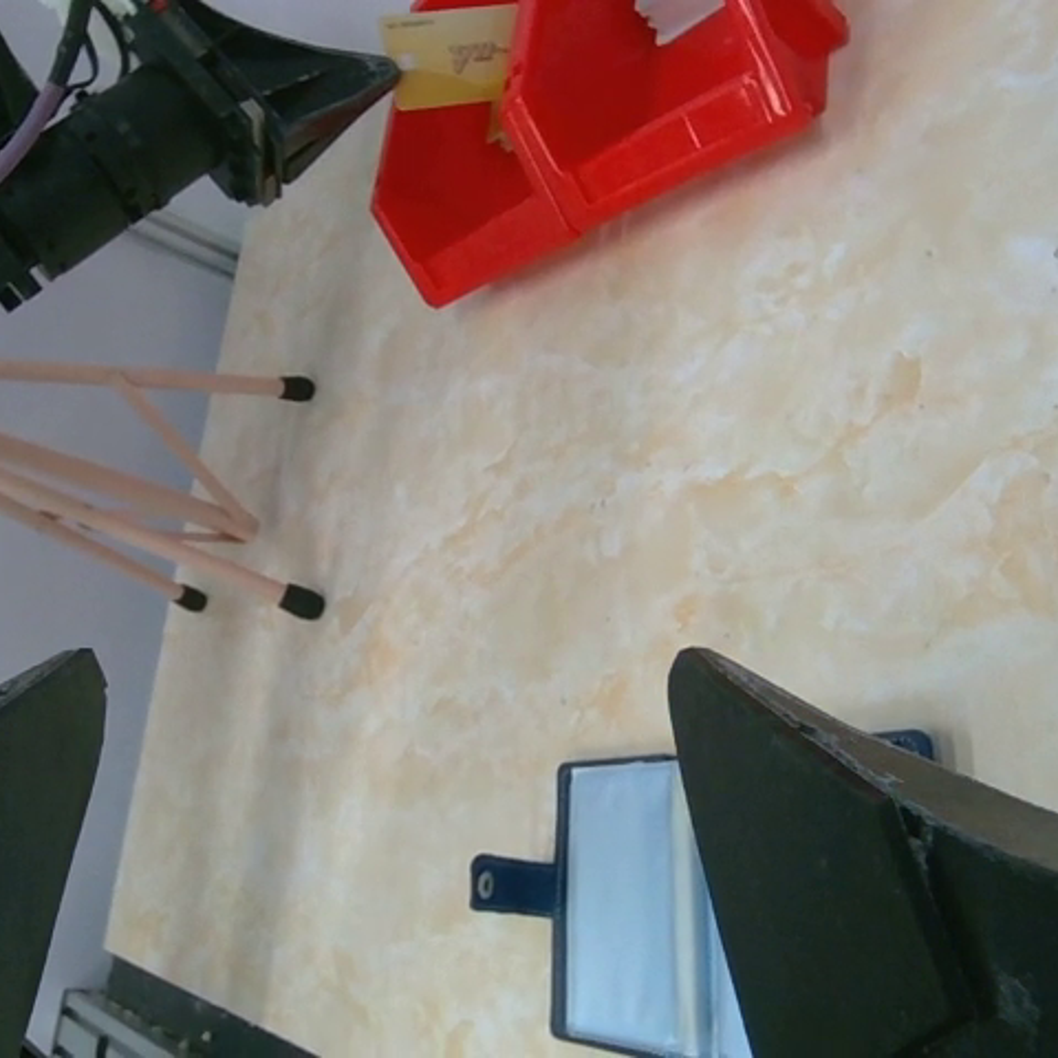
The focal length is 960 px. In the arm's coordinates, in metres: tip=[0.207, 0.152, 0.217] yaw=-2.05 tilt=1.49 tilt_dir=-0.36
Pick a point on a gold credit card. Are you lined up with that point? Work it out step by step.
Gold credit card: pixel (446, 45)
Going straight down, the gripper lands at: (1025, 852)
Gap right in the image ≈ -0.107 m
Gap up in the image ≈ 0.419 m
Image right, in the arm's axes = (cos(yaw), sin(yaw)) = (cos(-2.05), sin(-2.05)) = (-0.461, -0.887)
Image up, in the arm's axes = (-sin(yaw), cos(yaw)) = (0.887, -0.461)
Move = gap right * image right + gap up * image up = -0.107 * (-0.461, -0.887) + 0.419 * (0.887, -0.461) = (0.421, -0.098) m
New position = tip + move = (0.207, 0.152) + (0.421, -0.098) = (0.628, 0.054) m
Distance to move = sqrt(0.421^2 + (-0.098)^2) = 0.432 m
Lined up (within 0.02 m)? 0.432 >= 0.02, so no
